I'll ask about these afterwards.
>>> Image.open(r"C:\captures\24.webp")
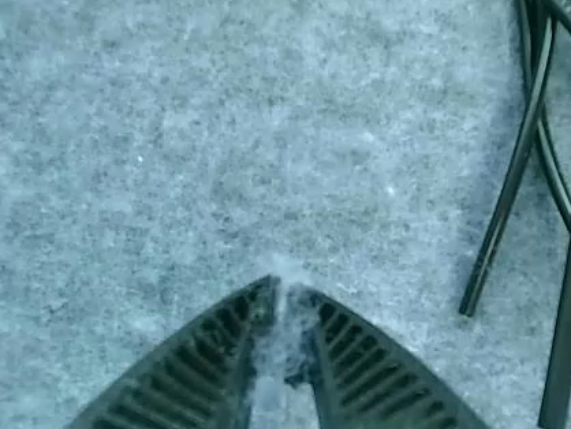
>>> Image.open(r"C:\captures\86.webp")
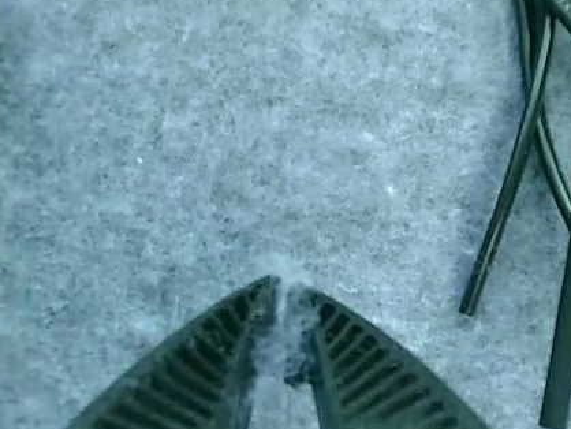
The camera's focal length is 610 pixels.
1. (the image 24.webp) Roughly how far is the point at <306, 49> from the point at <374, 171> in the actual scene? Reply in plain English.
~3.5cm
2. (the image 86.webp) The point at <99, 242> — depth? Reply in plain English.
It's 15.1cm away.
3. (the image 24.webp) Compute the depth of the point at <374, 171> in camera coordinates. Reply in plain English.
The depth is 14.8cm.
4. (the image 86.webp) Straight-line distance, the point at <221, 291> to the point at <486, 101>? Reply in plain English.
I get 7.9cm.
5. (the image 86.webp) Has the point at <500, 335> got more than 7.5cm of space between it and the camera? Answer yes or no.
yes
